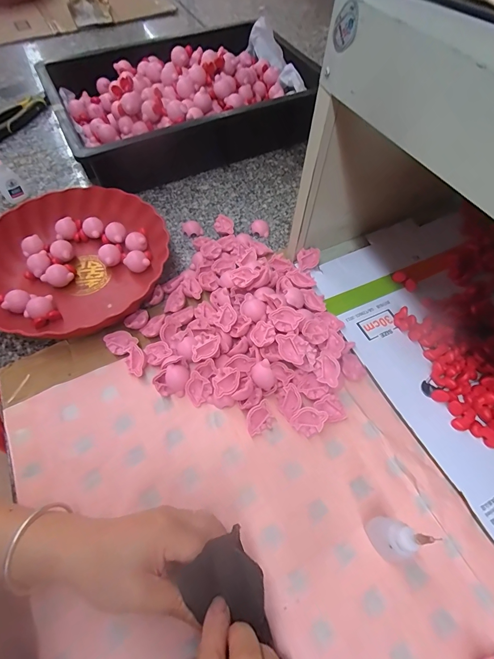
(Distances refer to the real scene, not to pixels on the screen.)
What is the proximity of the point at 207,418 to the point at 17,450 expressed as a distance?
192 millimetres

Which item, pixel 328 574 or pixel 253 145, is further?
pixel 253 145

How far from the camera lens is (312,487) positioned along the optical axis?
0.32 metres

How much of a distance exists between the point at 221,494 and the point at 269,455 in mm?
59

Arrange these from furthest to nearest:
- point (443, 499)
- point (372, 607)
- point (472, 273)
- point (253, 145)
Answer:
point (253, 145), point (472, 273), point (443, 499), point (372, 607)

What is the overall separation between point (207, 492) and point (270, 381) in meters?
0.12

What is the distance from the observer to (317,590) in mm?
286

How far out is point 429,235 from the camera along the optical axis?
0.47 m

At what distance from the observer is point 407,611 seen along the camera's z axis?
277 mm

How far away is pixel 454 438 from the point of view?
338mm

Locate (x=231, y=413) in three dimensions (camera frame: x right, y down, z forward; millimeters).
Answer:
(-17, 91, 362)

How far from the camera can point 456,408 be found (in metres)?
0.34

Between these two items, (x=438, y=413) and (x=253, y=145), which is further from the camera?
(x=253, y=145)

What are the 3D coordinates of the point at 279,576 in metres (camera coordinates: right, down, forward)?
(0.028, 0.213, 0.287)

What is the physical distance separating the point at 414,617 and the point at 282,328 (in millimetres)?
274

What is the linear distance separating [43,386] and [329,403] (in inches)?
12.27

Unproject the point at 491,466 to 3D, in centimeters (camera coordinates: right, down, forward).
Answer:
(23.6, 13.3, 32.3)

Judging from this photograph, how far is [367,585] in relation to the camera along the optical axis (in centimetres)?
28.8

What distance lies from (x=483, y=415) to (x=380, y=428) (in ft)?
0.34

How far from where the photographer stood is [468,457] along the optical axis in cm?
32.8

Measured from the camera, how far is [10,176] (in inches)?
19.35

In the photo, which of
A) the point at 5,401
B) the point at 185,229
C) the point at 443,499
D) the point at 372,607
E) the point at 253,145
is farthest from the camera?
the point at 253,145
